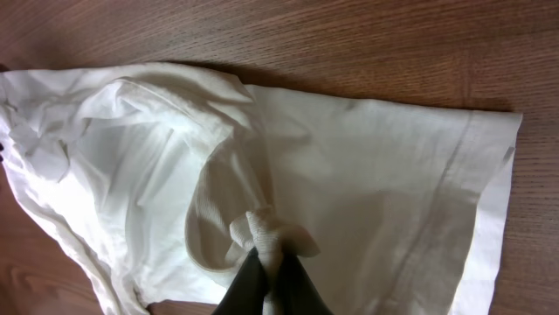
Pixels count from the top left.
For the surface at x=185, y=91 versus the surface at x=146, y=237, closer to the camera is the surface at x=185, y=91.
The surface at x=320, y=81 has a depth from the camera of 21.4 cm.
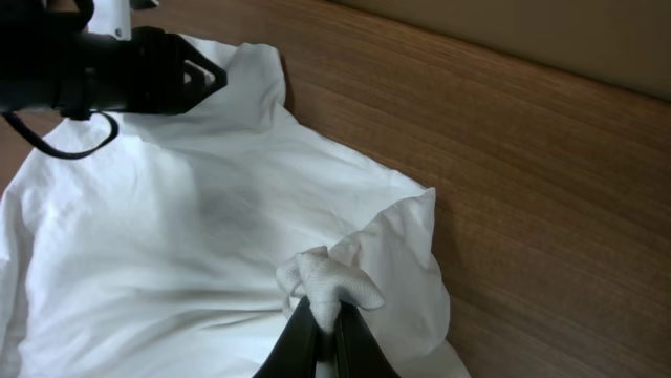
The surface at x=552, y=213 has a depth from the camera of 29.9 cm.
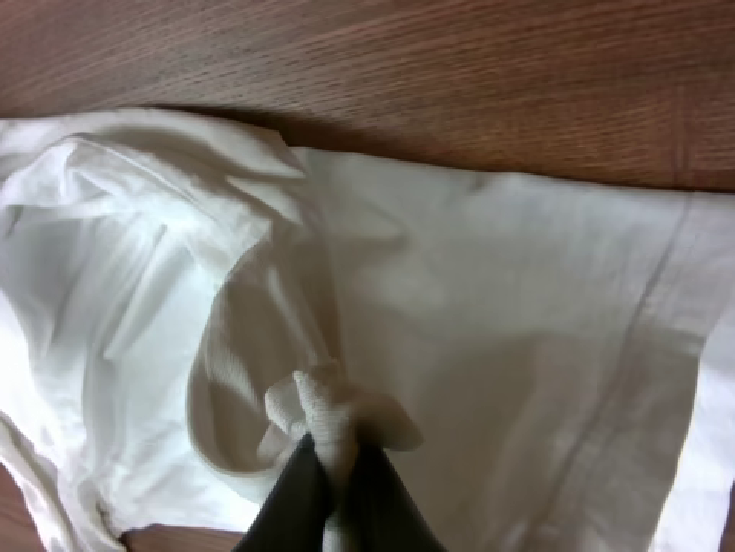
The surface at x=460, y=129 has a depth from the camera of 20.7 cm.
